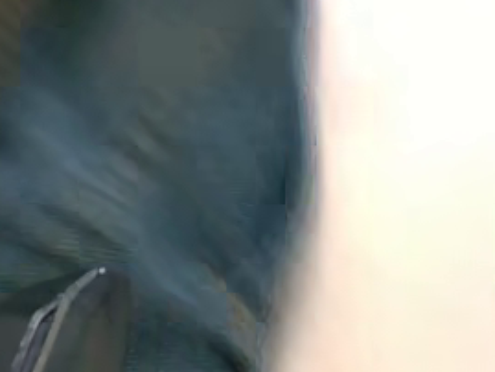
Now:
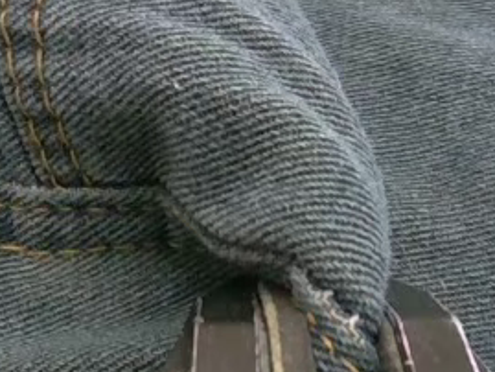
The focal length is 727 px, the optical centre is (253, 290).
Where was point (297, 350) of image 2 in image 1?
moved
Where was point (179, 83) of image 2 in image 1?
out of view
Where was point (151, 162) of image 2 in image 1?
out of view
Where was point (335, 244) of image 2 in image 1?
out of view
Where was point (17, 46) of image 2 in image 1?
out of view
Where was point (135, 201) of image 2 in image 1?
out of view
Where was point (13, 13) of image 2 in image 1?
out of view
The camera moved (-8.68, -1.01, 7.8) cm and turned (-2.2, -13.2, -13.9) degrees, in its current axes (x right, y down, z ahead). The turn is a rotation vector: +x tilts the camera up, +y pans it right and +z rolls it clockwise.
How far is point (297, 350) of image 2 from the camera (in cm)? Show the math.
Match in image 1: it moved, so can't triangulate
Depth by eye ≈ 6.9 cm
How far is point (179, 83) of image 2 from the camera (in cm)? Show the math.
Match in image 1: out of view, so can't triangulate
Depth by eye ≈ 8.3 cm
